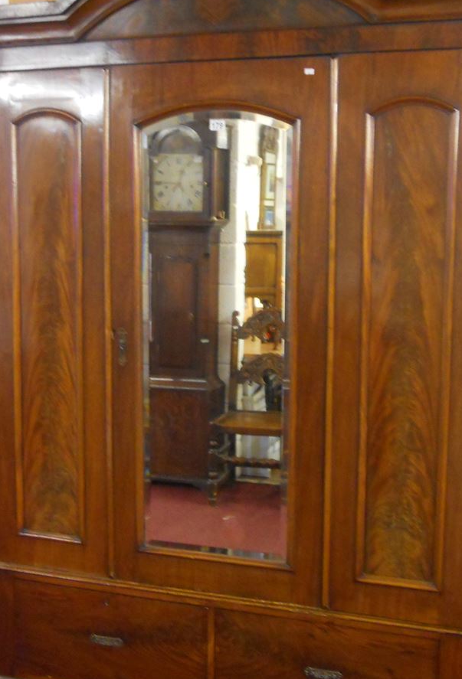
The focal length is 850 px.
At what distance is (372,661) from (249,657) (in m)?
0.35

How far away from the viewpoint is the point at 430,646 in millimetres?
2236

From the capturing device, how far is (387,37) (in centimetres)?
214

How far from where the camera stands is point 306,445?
2307 mm

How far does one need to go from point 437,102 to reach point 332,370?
73 cm

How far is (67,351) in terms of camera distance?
2510 mm

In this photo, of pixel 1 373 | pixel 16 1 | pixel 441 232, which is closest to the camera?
pixel 441 232

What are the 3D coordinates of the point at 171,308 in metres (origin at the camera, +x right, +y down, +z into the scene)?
(-0.17, -0.09, 2.43)

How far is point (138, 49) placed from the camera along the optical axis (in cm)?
235

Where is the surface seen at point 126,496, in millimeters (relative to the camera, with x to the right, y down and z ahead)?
(-305, 457, 2482)

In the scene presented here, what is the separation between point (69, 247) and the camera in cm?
247

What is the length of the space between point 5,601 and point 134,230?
3.98 ft

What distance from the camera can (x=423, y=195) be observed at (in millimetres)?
2144

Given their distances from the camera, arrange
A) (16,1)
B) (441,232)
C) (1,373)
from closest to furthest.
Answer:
(441,232) < (1,373) < (16,1)

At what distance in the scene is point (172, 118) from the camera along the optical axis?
2.36 m

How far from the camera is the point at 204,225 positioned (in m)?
2.39

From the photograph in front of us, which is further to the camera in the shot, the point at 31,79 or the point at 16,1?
the point at 16,1

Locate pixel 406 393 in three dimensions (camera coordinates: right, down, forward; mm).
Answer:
(455, 141, 2206)

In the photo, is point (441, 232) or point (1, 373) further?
point (1, 373)

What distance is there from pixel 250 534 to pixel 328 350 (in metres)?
0.58

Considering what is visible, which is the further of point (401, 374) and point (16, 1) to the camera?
point (16, 1)

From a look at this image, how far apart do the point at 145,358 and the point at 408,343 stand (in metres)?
0.75

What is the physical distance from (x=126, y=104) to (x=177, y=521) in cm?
119
